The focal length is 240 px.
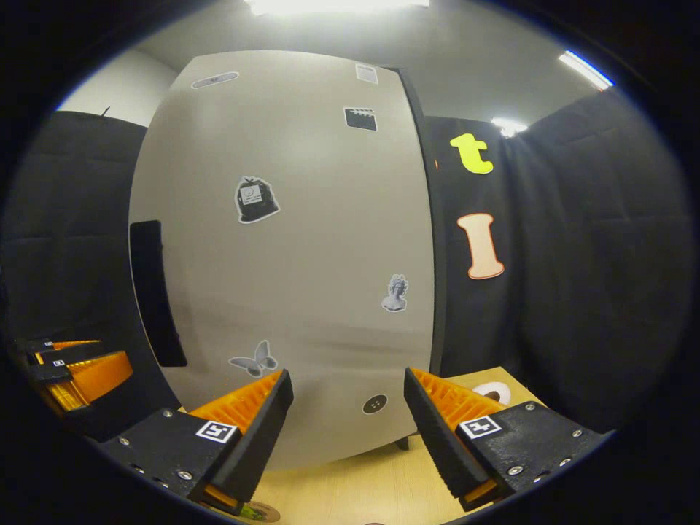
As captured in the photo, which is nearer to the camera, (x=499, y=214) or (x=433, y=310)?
(x=433, y=310)

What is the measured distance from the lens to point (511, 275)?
31.88 inches

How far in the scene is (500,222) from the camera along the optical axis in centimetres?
84.2

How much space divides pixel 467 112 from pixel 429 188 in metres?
1.247

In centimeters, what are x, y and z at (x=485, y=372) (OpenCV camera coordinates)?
(50.6, 45.6, 66.9)

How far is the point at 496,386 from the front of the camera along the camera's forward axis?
0.432 m

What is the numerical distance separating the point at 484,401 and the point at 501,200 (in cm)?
106.3

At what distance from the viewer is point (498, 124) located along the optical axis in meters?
0.919

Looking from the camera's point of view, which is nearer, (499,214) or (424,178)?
(424,178)

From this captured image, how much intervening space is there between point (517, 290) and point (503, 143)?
0.876 meters

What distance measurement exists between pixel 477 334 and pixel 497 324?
108 millimetres

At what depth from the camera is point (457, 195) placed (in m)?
0.879

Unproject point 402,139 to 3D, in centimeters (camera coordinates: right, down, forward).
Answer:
(7.2, -18.9, 27.0)

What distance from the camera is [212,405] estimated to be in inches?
3.16

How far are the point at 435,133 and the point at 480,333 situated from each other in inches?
42.43

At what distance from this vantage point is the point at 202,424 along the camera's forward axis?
0.057 meters

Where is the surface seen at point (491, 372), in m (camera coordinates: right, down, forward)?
(0.527, 0.455, 0.658)

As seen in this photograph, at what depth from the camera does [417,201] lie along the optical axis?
282 millimetres

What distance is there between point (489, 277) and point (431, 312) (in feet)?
2.250

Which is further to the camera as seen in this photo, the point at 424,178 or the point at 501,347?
the point at 501,347

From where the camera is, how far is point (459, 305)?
0.813 meters
